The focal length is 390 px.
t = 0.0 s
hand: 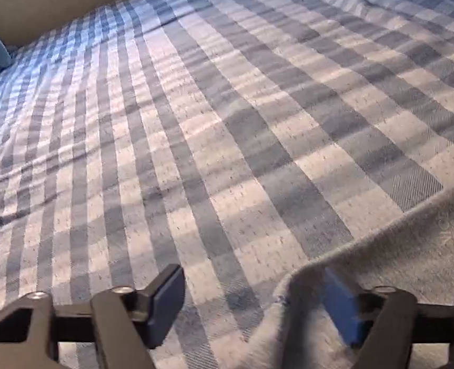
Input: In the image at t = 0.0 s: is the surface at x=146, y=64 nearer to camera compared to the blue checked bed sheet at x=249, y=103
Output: no
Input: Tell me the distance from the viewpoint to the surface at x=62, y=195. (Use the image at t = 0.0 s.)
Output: around 30.3 centimetres
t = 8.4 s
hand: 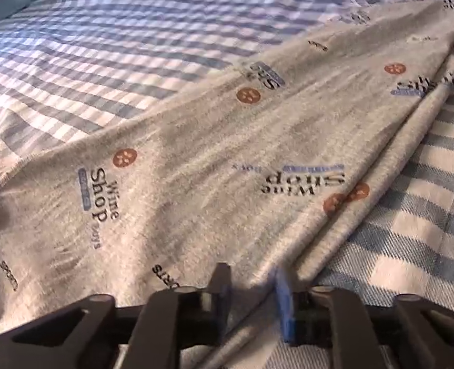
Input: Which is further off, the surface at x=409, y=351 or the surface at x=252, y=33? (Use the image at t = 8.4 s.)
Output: the surface at x=252, y=33
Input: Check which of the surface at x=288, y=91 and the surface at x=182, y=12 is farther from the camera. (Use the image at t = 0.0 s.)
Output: the surface at x=182, y=12
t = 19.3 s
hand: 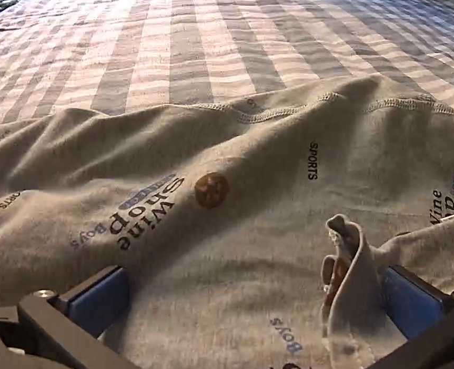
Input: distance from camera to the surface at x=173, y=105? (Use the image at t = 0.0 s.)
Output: around 36.0 centimetres
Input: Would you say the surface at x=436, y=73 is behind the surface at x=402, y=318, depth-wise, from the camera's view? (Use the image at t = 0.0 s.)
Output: yes
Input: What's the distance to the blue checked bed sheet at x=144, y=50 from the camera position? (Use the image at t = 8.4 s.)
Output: around 40.3 centimetres
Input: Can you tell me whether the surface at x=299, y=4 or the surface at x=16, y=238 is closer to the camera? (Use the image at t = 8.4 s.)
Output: the surface at x=16, y=238
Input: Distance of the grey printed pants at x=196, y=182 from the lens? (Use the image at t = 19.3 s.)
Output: around 17.0 centimetres
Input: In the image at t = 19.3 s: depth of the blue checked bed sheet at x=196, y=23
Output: around 44.6 centimetres
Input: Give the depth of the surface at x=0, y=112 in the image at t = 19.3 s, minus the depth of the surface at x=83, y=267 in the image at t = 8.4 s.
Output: 10.1 centimetres
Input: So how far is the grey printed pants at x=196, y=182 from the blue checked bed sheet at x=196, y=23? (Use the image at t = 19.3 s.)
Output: around 33.8 centimetres
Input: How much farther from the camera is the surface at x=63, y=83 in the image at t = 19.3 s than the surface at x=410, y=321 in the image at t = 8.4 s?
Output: 24.2 centimetres
